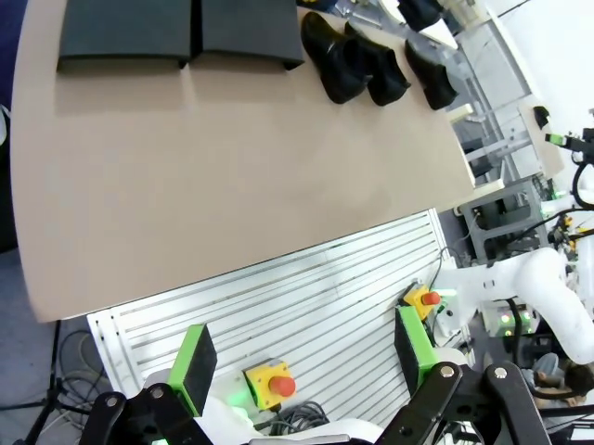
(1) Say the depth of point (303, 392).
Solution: about 67.6 centimetres
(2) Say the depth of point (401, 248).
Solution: about 95.0 centimetres
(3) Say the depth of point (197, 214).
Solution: about 49.2 centimetres
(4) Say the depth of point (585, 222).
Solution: about 226.7 centimetres
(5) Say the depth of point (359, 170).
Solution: about 72.1 centimetres
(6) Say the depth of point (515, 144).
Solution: about 222.3 centimetres
